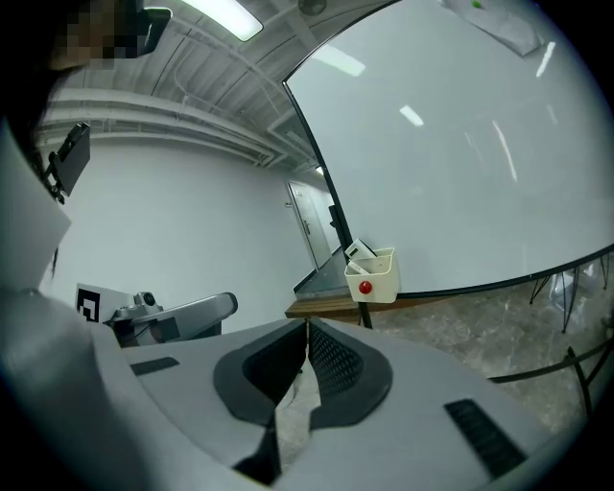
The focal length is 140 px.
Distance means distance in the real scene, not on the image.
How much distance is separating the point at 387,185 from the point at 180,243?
172.7 cm

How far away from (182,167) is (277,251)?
1753mm

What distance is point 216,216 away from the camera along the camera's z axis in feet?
5.20

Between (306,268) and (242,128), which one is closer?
(242,128)

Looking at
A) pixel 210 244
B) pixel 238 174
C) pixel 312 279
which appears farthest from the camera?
pixel 312 279

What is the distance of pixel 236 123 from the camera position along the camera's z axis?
1.62 meters

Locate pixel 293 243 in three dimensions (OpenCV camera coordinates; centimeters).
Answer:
(-25.7, -3.1, 262.7)

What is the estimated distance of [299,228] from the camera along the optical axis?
9.668ft

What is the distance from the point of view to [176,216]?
119.0 cm

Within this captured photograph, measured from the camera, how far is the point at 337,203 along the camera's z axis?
51.7 centimetres

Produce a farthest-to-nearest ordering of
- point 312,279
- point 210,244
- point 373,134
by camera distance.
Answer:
1. point 312,279
2. point 210,244
3. point 373,134

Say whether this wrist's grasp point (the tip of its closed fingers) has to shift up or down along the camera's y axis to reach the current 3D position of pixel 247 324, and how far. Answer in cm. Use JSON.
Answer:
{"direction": "down", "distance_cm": 88.4}

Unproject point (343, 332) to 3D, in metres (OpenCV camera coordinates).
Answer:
(0.022, 0.053, 0.078)

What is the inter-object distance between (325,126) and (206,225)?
5.248 ft

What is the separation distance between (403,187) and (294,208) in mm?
2687

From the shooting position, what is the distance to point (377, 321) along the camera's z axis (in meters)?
1.45

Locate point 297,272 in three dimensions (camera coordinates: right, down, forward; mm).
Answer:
(-162, 487, 2484)

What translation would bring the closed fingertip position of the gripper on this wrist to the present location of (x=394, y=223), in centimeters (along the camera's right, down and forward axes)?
(31.5, -12.7, 35.6)

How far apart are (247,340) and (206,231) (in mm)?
1782

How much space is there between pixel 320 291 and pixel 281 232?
1164 millimetres

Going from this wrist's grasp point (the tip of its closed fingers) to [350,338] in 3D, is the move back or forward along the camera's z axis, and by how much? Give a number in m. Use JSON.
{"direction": "back", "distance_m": 0.036}

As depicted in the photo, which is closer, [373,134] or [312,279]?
[373,134]

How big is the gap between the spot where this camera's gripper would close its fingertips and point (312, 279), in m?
2.58

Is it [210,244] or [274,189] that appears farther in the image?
[274,189]

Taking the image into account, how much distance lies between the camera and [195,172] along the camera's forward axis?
1439mm

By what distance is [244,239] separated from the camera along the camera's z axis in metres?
1.83

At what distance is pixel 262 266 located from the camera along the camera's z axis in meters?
1.94
